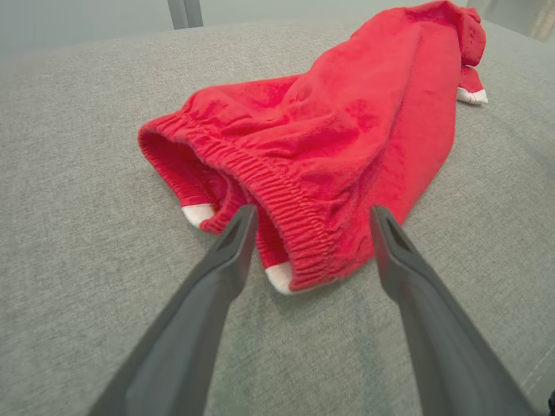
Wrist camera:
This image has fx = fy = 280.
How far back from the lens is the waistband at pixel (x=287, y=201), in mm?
~115 millimetres
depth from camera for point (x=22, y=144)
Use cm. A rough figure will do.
~19 centimetres
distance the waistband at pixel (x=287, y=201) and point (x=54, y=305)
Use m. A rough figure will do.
~0.11 metres
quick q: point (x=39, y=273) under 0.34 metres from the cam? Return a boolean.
true
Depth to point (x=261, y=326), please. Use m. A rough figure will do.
~0.13 metres
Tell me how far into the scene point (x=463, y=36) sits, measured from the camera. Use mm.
~236 millimetres
